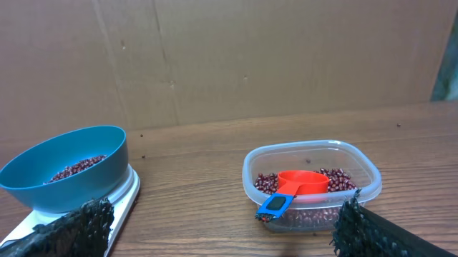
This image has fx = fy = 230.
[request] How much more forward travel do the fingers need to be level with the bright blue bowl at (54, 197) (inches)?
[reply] 6in.
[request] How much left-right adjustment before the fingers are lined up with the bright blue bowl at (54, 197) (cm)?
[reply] Left: 21cm.
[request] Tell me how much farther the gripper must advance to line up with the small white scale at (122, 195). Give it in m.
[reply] 0.20m.
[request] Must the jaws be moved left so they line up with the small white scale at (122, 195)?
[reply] Yes.
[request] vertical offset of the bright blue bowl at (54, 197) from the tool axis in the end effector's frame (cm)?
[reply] Down: 13cm.
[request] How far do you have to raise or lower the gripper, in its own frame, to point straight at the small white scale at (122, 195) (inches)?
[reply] Down: 7in.
